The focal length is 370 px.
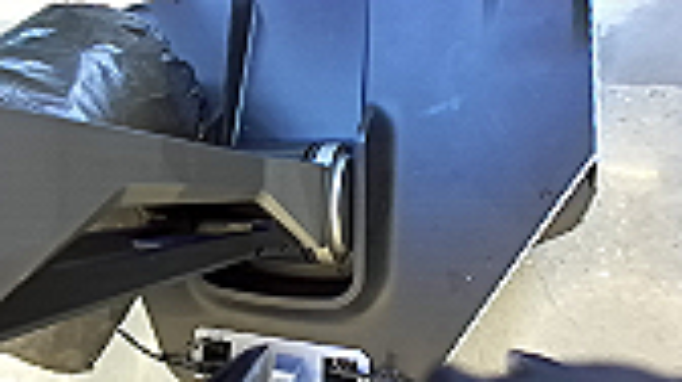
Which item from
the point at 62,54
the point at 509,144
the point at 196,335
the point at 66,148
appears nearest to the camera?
the point at 66,148

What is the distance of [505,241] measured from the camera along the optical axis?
36.0 cm

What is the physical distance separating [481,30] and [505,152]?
0.132 meters

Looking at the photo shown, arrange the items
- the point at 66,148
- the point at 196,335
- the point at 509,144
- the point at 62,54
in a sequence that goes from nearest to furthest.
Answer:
the point at 66,148 → the point at 62,54 → the point at 509,144 → the point at 196,335

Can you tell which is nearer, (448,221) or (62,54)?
(62,54)

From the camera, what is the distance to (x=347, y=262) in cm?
38.5

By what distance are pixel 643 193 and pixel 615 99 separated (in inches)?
5.98

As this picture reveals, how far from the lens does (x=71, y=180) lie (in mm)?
133

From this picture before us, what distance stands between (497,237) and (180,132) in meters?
0.338

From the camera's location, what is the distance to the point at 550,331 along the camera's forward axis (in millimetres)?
601

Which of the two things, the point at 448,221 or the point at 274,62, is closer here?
the point at 448,221

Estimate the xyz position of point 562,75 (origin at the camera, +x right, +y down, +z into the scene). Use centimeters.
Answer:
(21.8, -11.4, 35.9)

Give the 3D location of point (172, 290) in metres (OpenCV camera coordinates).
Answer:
(-0.217, 0.129, 0.476)

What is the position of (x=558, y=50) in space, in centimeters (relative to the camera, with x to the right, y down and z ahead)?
(21.5, -13.9, 36.1)

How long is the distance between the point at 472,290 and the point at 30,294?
0.339 meters

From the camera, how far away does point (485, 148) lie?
374mm

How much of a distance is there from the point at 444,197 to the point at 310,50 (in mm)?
256

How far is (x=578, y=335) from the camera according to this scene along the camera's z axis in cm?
58.8

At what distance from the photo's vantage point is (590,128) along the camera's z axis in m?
0.349

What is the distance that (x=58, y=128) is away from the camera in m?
0.130

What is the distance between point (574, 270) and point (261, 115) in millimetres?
549

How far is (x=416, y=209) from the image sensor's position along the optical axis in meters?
0.384
